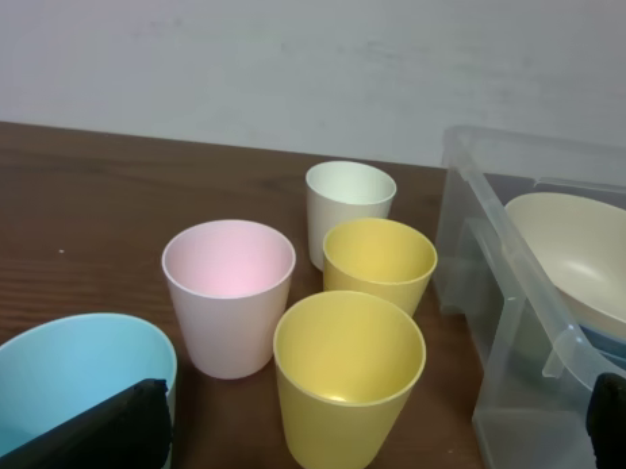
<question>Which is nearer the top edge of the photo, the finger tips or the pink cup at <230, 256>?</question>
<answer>The pink cup at <230, 256></answer>
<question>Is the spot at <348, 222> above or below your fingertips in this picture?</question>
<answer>Above</answer>
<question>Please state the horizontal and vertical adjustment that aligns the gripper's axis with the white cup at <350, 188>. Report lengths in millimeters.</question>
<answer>Left by 18 mm, then down by 55 mm</answer>
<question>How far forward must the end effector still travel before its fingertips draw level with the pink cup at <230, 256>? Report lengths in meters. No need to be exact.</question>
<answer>0.19 m</answer>
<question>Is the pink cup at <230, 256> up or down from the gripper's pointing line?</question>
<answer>Down</answer>
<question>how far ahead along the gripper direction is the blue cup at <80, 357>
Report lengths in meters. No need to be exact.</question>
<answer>0.09 m</answer>
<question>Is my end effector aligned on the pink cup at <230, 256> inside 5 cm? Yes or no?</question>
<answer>No</answer>
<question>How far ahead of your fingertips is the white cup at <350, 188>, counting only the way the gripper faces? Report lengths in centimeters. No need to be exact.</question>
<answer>30 cm</answer>
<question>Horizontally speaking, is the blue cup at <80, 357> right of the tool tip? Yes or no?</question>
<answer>No</answer>
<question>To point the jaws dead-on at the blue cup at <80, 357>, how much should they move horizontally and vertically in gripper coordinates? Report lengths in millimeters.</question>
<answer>Left by 139 mm, then down by 68 mm</answer>
